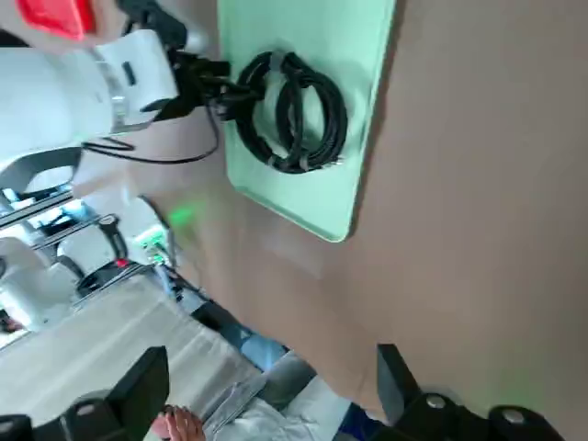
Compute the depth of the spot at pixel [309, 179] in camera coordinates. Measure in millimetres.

572 millimetres

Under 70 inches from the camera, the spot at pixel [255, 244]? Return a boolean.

True

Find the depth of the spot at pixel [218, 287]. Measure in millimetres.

991 millimetres

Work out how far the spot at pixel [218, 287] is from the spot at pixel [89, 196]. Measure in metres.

0.764 metres

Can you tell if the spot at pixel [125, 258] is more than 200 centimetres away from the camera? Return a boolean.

False

